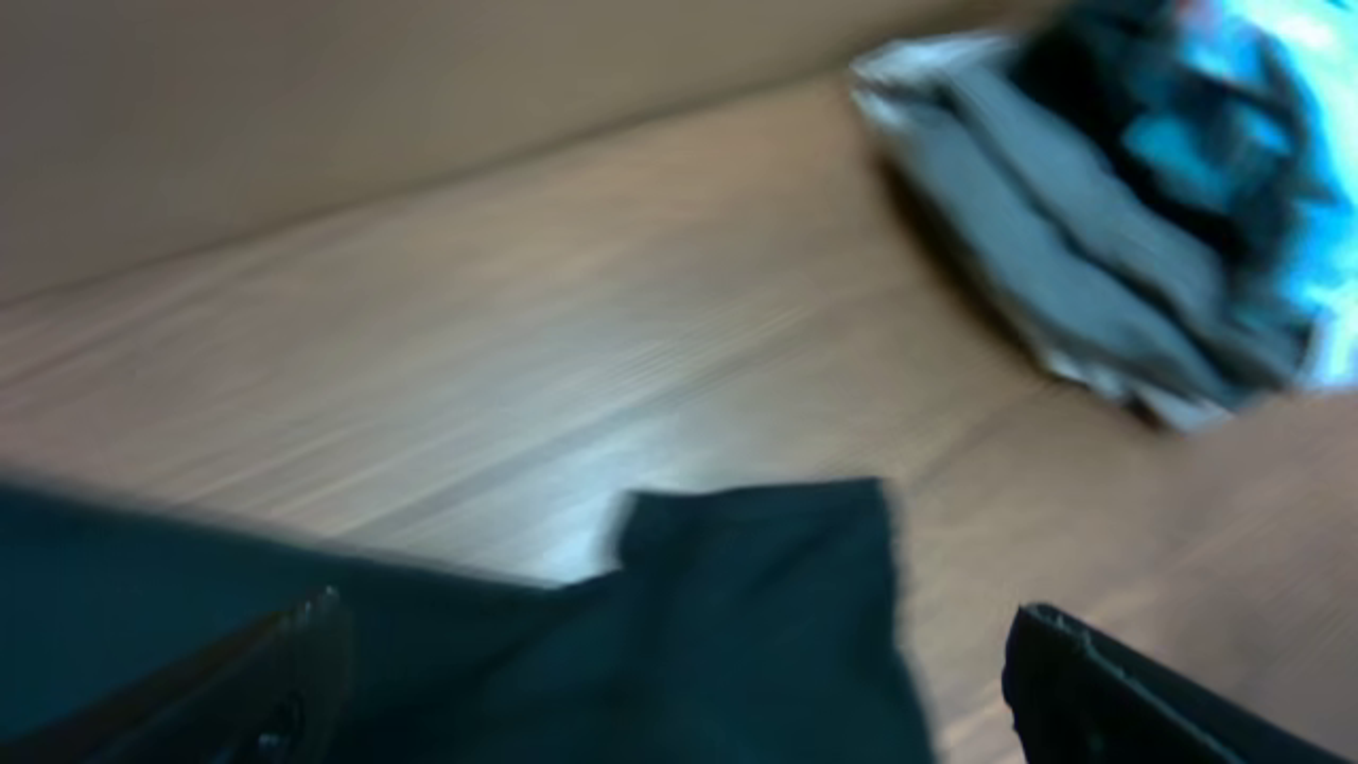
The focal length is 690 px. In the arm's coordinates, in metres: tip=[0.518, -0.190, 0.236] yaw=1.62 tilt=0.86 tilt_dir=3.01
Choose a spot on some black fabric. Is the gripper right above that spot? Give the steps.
Black fabric: pixel (709, 656)
Going straight down, the gripper lands at: (564, 651)
Error right in the picture ~ 0.068 m
Error up in the picture ~ 0.000 m
Picture right, in the arm's axes = (cos(yaw), sin(yaw)) = (cos(1.62), sin(1.62)) = (-0.049, 0.999)
Picture up, in the arm's axes = (-sin(yaw), cos(yaw)) = (-0.999, -0.049)
Move = error right * picture right + error up * picture up = 0.068 * (-0.049, 0.999) + 0.000 * (-0.999, -0.049) = (-0.003, 0.068) m
New position = tip + move = (0.518, -0.190) + (-0.003, 0.068) = (0.515, -0.122) m
Length of the move = sqrt((-0.003)**2 + 0.068**2) = 0.068 m
Lined up (within 0.02 m)? 0.068 >= 0.02, so no
